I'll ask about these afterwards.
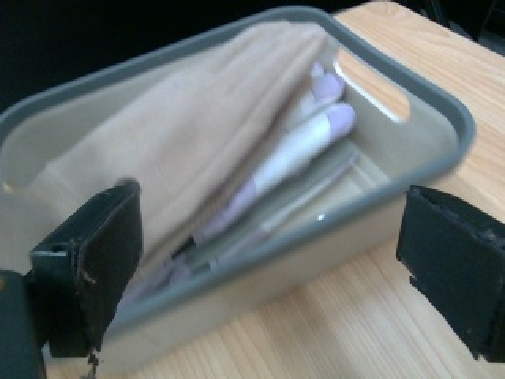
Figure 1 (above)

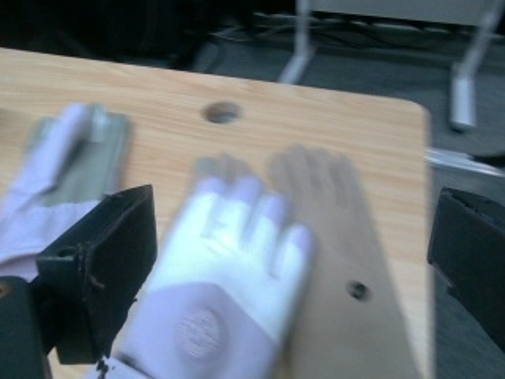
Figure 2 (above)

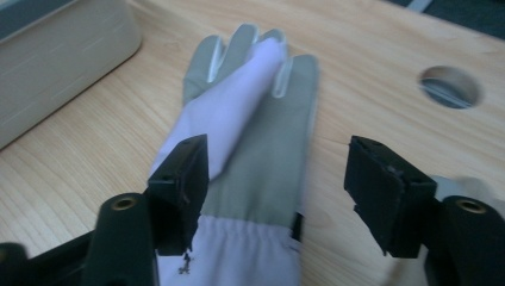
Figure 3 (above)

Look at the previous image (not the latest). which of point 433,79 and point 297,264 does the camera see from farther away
point 433,79
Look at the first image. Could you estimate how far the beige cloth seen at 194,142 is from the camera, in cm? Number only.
21.9
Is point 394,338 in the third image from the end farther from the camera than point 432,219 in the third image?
Yes
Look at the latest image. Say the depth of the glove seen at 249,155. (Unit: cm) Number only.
17.7
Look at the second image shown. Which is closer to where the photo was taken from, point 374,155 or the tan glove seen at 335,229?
tan glove seen at 335,229
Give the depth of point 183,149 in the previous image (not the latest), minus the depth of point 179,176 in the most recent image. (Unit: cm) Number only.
33.0
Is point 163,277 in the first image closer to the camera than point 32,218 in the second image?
Yes
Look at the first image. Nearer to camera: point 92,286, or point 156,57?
point 92,286
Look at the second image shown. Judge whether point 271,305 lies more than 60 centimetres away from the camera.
No
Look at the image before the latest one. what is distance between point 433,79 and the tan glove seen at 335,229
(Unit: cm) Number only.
160.5
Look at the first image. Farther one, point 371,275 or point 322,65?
point 322,65
